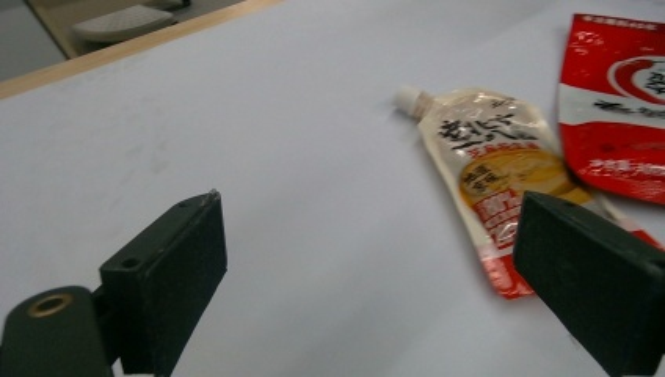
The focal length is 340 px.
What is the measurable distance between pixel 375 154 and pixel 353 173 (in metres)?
0.02

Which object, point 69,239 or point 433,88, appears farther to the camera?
point 433,88

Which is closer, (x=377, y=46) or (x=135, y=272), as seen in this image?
(x=135, y=272)

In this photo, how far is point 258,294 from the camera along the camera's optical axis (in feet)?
0.58

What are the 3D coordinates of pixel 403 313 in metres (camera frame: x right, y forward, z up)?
(0.034, 0.165, -0.061)

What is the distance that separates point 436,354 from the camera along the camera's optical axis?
0.15 metres

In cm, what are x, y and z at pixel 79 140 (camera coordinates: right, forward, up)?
(-20.0, 26.5, 3.8)

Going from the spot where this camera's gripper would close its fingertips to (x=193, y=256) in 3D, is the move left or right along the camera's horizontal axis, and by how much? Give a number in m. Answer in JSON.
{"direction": "left", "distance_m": 0.041}

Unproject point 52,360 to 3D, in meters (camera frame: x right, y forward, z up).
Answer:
(-0.040, 0.048, -0.024)

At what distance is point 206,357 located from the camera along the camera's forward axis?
0.518 feet

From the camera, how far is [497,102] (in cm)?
25.0

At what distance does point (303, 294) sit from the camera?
17.5 cm

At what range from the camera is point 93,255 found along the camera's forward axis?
19.7 cm

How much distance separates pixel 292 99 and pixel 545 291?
0.24 metres

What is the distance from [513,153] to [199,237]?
191 millimetres

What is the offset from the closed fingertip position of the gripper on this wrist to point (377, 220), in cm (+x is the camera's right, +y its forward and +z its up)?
(1.6, 8.7, -1.1)

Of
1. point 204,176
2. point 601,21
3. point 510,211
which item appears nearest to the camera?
point 510,211

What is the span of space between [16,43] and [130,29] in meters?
0.58

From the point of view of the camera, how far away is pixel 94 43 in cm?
158.4

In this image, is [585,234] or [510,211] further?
[510,211]

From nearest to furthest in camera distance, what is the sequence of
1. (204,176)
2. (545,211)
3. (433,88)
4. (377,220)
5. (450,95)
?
(545,211), (377,220), (204,176), (450,95), (433,88)

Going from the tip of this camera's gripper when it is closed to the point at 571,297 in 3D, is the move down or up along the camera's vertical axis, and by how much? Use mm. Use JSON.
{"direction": "down", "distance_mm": 17}

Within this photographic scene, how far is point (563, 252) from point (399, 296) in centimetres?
10.3

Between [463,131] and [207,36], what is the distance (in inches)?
11.28

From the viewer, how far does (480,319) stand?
0.527ft

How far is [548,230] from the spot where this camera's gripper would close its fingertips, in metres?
0.05

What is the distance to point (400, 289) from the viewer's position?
0.567 feet
